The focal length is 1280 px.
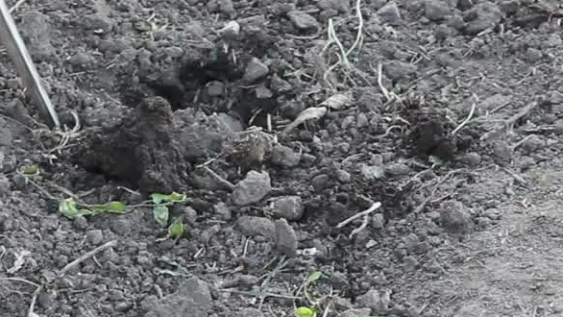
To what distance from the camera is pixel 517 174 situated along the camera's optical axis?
90.4 inches

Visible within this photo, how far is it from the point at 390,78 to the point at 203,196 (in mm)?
479

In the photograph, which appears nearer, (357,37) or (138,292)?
(138,292)

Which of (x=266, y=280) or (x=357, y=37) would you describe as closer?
(x=266, y=280)

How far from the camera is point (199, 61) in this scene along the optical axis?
8.23ft

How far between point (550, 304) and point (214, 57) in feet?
2.73

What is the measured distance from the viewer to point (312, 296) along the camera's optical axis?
2.15 meters

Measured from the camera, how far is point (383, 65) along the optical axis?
2.53 metres

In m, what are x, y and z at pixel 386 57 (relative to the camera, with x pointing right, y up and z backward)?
(0.21, 0.20, -2.56)

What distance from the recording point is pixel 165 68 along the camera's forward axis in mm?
2484

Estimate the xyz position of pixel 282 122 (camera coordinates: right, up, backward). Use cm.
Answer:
(0, 7, -244)

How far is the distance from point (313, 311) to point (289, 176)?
327 mm

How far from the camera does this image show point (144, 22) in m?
2.58

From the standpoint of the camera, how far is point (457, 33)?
261 cm

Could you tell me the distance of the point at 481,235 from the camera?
2.20 metres

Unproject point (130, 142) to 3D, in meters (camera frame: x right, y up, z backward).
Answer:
(-0.27, 0.03, -2.25)

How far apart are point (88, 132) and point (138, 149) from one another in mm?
146

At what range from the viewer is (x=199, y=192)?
90.0 inches

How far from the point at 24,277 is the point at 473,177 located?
81 cm

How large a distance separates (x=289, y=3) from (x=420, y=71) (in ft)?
1.04
